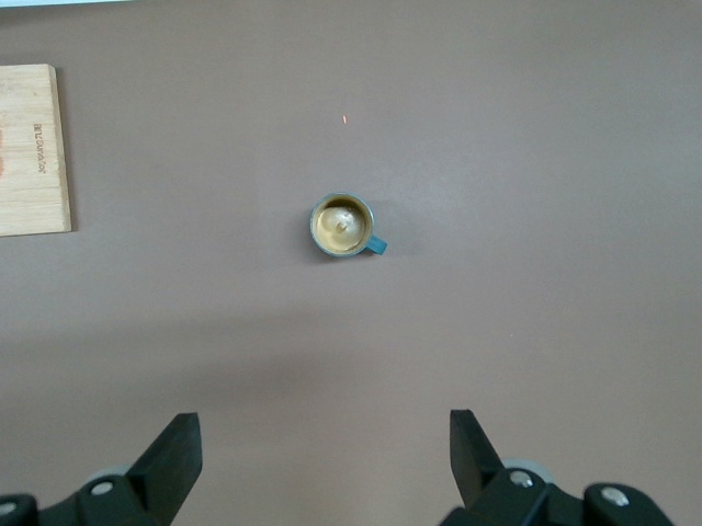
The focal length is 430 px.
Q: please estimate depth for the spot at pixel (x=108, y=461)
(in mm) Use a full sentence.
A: From the viewpoint of this photo, the spot at pixel (x=108, y=461) is 642 millimeters away.
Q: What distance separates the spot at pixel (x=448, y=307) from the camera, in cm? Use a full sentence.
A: The camera is separated from the spot at pixel (x=448, y=307) by 64.3 centimeters.
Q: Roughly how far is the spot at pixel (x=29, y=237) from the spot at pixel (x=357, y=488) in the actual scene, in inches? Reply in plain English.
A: Straight-line distance, the spot at pixel (x=29, y=237) to the spot at pixel (x=357, y=488): 24.5 inches.
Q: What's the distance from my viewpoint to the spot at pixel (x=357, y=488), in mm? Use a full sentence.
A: Seen from the camera, the spot at pixel (x=357, y=488) lies at a depth of 653 millimeters.
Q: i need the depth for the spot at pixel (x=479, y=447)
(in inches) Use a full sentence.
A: The spot at pixel (x=479, y=447) lies at roughly 4.8 inches from the camera.
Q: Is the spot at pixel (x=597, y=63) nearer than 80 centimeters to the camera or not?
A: yes
